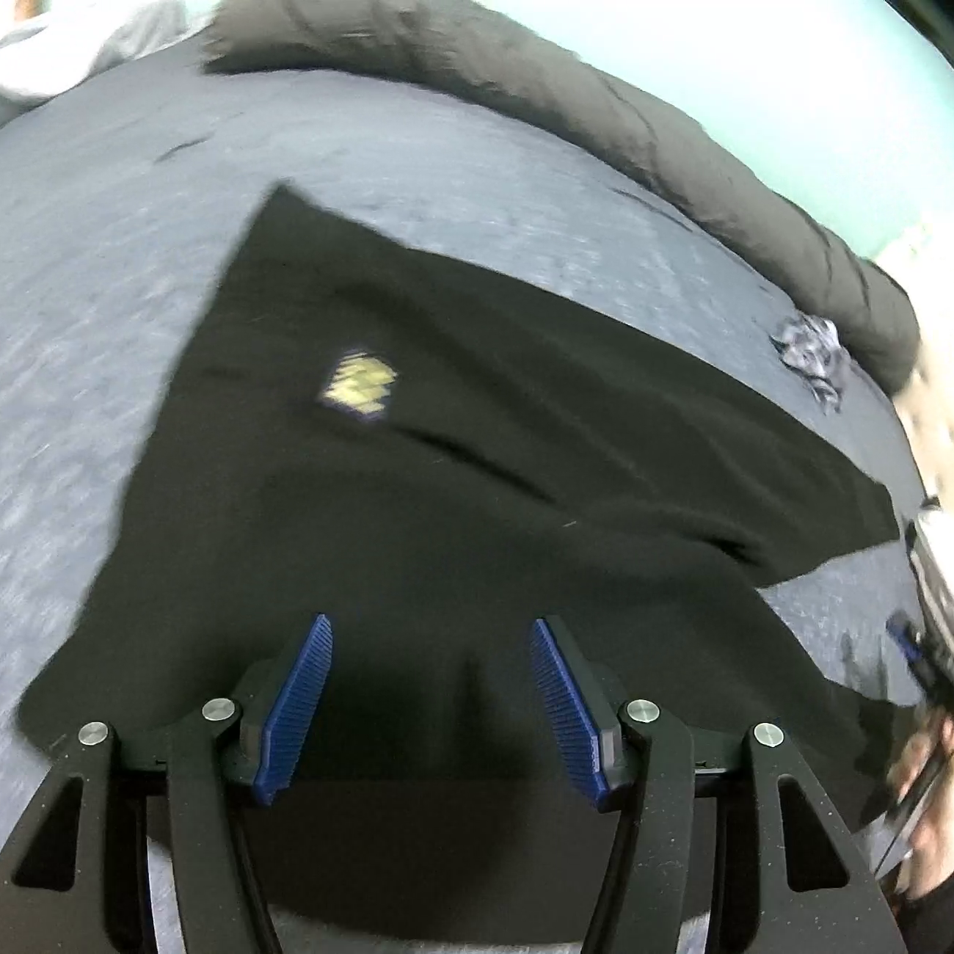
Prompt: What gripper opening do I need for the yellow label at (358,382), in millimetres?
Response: 30 millimeters

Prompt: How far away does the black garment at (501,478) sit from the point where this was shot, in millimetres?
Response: 218 millimeters

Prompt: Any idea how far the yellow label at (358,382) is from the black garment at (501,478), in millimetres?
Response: 82 millimeters

